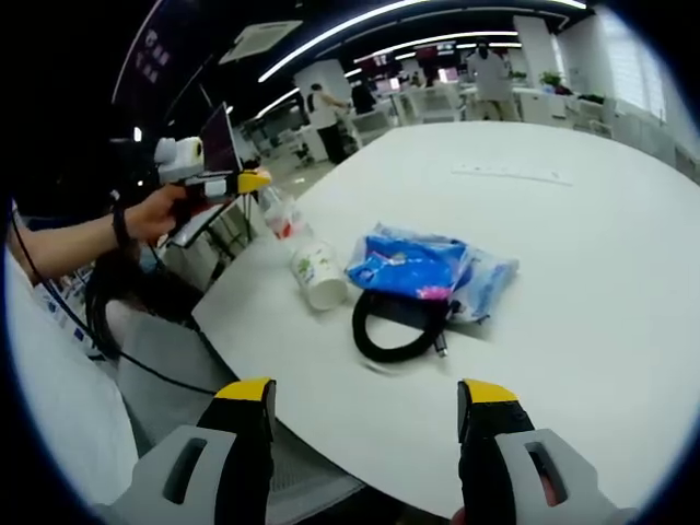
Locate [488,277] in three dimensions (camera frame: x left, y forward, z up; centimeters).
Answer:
(-15.2, 24.5, -0.5)

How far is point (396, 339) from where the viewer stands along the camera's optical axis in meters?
0.25

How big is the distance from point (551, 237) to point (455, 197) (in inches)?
8.04

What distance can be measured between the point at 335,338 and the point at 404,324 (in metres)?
0.09

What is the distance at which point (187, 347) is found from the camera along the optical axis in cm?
33.4

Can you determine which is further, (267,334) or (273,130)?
(273,130)

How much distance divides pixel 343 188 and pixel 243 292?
38.7 cm

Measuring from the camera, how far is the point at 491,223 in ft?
1.07

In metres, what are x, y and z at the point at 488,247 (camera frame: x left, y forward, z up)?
(-0.183, 0.295, 0.036)

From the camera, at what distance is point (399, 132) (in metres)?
0.94

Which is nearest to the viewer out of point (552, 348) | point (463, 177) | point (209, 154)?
point (552, 348)

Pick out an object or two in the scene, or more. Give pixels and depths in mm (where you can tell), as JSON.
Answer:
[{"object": "bottle", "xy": [279, 213], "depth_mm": 363}, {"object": "paper cup", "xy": [317, 271], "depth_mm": 296}, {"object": "blue packet", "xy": [421, 268], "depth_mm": 258}, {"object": "black cable", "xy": [394, 323]}]

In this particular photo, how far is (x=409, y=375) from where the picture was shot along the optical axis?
0.22m

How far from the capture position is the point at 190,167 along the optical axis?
0.791ft

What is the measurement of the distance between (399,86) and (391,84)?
0.444ft

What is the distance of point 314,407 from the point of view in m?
0.23

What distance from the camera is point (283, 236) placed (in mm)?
390

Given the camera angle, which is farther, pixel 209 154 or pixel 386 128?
pixel 386 128
